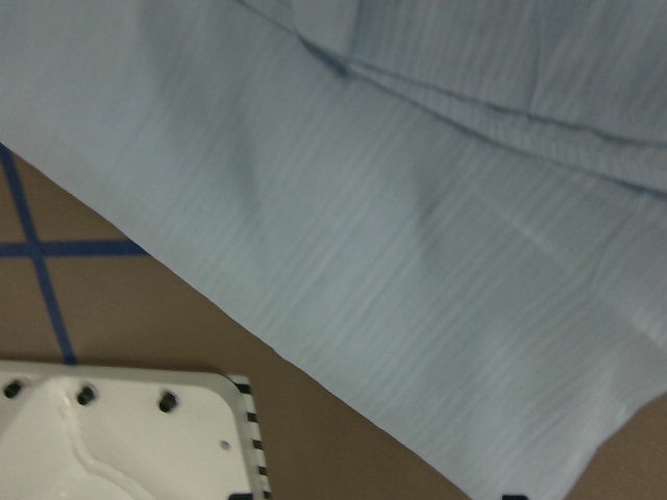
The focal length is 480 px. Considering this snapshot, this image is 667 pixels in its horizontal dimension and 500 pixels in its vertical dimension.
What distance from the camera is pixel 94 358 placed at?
13.49 inches

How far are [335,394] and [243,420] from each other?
0.07m

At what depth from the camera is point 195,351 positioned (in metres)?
0.32

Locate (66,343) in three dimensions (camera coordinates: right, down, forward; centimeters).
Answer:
(-19.3, 6.8, 34.6)

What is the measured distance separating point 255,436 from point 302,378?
0.06m

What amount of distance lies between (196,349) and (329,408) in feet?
0.31

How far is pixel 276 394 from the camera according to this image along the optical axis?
315 mm

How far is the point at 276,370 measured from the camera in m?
0.30

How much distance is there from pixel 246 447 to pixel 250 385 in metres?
0.05

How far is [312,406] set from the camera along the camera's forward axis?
305 millimetres

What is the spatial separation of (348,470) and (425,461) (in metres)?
0.05

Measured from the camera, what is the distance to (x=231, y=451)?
33.0 cm

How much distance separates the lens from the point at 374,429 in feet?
0.97

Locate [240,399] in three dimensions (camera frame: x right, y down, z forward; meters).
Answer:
(-0.062, 0.100, 0.318)

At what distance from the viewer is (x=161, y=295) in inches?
12.05

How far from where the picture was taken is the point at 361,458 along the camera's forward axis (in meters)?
0.30

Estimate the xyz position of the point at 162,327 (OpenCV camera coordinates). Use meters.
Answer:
(-0.113, 0.052, 0.316)

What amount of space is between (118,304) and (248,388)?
0.10 m
